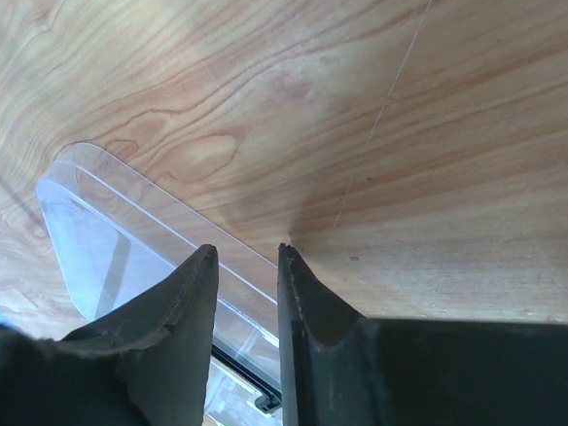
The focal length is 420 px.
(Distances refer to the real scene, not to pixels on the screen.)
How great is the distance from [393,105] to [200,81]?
58 mm

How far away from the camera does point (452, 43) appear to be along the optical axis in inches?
3.25

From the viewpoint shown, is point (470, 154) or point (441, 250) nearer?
point (470, 154)

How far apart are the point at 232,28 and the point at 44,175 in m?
0.151

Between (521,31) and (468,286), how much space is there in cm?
7.1

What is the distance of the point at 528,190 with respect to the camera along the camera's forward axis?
9.4 cm

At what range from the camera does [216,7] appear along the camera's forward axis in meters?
0.103

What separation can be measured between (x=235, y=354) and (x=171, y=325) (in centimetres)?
12.7

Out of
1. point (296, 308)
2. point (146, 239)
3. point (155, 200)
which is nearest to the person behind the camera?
point (296, 308)

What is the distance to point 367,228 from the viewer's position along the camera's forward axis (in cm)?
12.7

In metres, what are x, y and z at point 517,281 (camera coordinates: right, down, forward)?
(0.061, 0.018, 0.113)

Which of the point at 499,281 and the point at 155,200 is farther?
the point at 155,200

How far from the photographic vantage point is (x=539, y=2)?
0.072m

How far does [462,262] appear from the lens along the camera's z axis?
0.117m

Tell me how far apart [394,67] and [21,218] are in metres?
0.305

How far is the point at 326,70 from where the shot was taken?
0.100m

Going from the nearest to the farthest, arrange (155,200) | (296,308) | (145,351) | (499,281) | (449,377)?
(449,377)
(145,351)
(296,308)
(499,281)
(155,200)

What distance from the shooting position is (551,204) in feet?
0.309

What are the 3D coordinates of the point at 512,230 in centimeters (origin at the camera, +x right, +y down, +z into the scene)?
(5.5, 0.4, 10.3)

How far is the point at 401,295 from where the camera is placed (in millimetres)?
140

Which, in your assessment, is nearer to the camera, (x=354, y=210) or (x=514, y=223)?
(x=514, y=223)

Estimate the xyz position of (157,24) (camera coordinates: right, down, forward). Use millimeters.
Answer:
(-36, -54, 116)

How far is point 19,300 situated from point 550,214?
611mm
